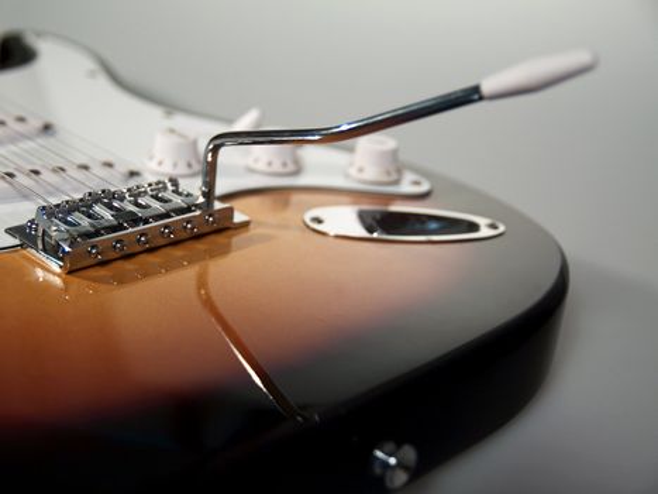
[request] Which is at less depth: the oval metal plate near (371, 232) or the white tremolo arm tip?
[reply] the white tremolo arm tip
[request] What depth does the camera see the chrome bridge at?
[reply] 460mm
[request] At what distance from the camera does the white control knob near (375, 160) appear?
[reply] 548mm
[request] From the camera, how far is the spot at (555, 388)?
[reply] 491mm
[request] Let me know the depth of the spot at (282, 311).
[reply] 436mm
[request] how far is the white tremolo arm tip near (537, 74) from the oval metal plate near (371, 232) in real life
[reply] 103mm
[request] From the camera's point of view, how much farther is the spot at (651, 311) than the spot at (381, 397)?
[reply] 153mm
